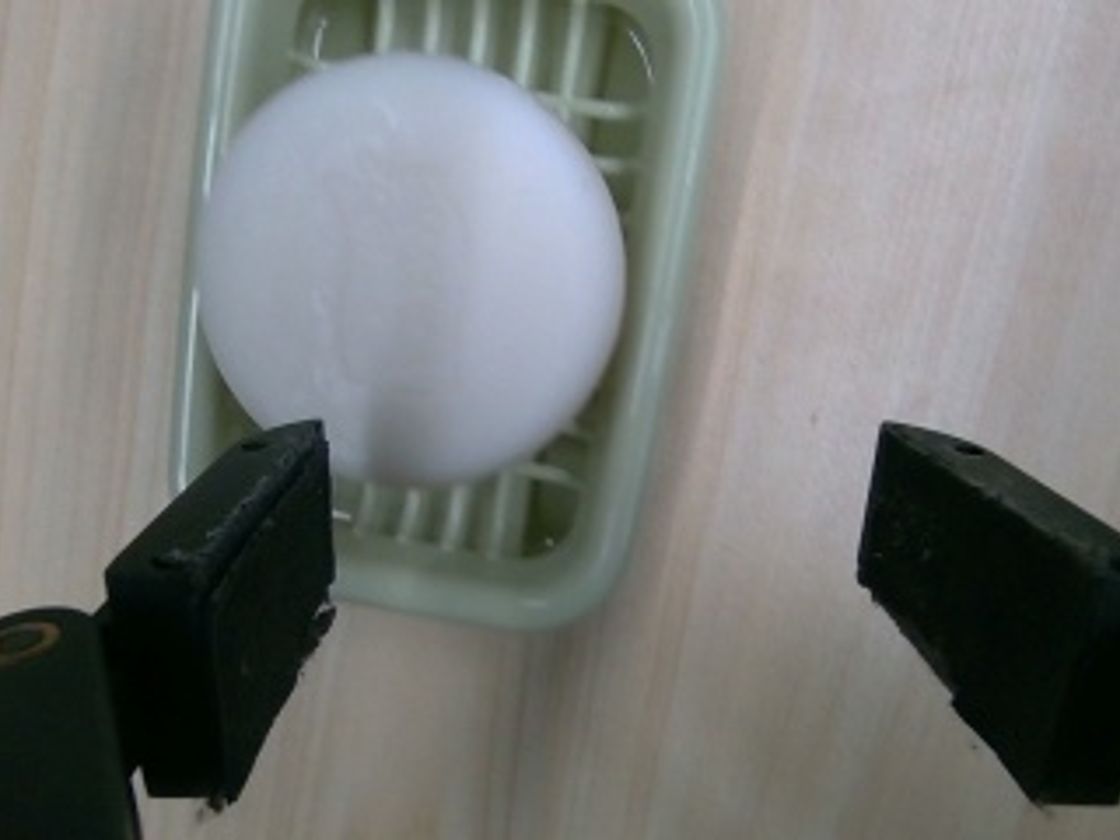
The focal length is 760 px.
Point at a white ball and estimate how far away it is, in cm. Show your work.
Pixel: (484, 344)
Edges: (409, 57), (409, 481)
Size in pixels = 481 - 57 = 424 px
Actual size ≈ 6.4 cm
Distance from the camera = focal length * actual size / size in pixels = 760 * 6.4 / 424 = 11.5 cm
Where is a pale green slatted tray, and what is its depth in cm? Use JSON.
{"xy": [498, 551], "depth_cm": 14.6}
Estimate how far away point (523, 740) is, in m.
0.176
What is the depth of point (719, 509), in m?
0.165
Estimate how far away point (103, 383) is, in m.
0.169
